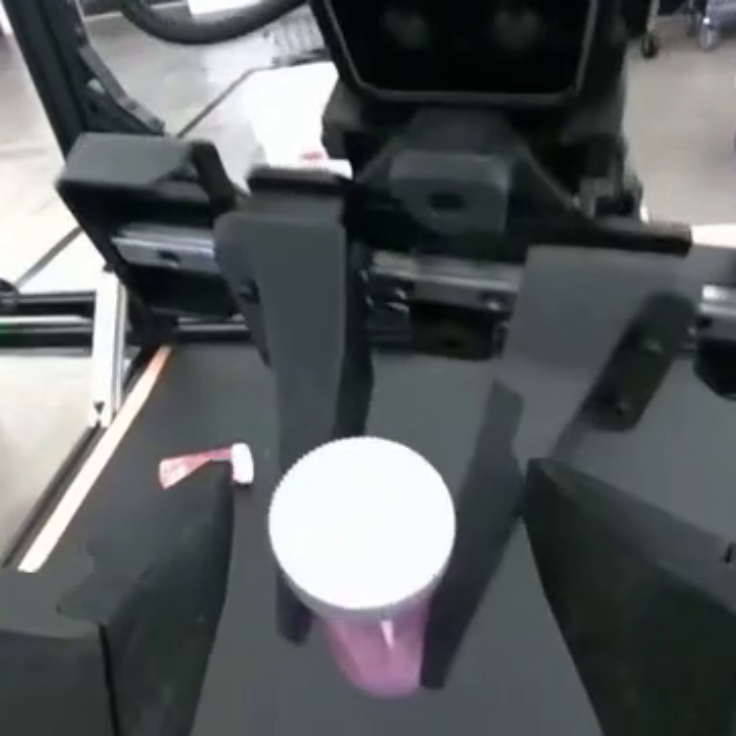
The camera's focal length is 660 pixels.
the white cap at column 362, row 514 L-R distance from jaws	left 0.003 m
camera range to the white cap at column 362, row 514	0.098 m
